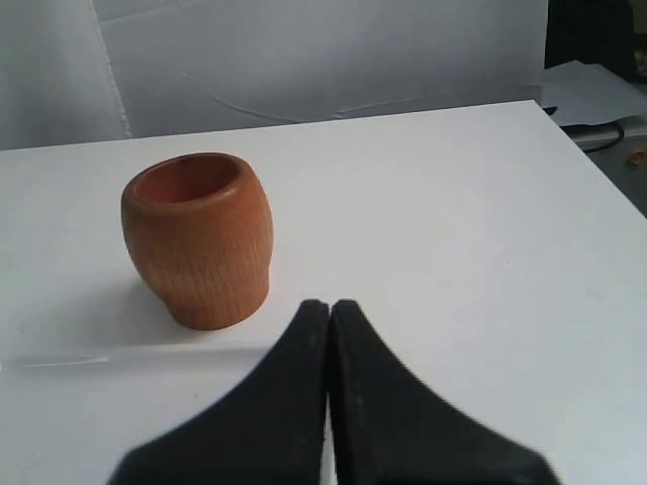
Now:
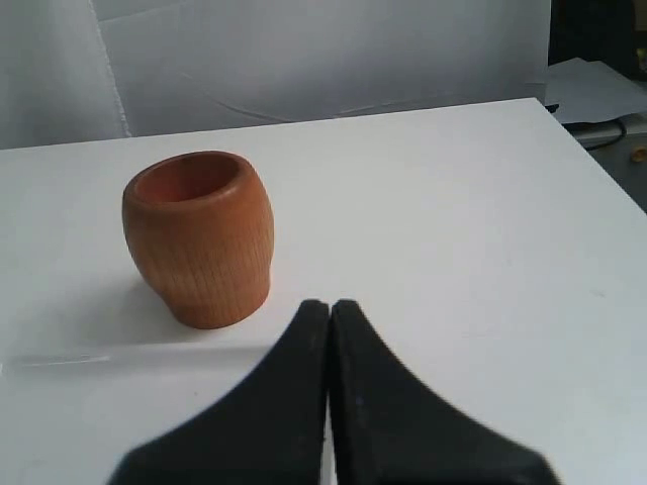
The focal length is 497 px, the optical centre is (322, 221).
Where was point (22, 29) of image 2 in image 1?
[22, 30]
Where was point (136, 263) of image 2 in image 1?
[136, 264]
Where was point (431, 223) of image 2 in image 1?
[429, 225]
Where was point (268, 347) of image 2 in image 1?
[268, 347]
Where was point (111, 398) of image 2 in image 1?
[110, 399]
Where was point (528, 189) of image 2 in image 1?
[526, 191]
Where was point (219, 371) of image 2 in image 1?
[218, 372]
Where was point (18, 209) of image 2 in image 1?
[17, 210]
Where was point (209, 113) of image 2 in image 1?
[209, 114]
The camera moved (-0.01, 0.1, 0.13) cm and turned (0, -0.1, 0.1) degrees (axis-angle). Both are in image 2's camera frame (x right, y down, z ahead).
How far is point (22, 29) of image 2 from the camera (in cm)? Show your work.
In image 1: (22, 30)
Lens distortion: small
With the camera's turn undone = (22, 30) rotated by (0, 0.1, -0.1) degrees = (23, 31)
Disparity in y = 31 − 29 = 2 px, too small to triangulate
Estimated depth ≈ 69.4 cm
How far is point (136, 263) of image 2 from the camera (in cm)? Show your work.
In image 1: (136, 264)
Lens distortion: small
With the camera's turn undone = (136, 264) rotated by (0, 0.1, -0.1) degrees = (137, 264)
Disparity in x = 137 − 136 = 1 px, too small to triangulate
Estimated depth ≈ 34.9 cm
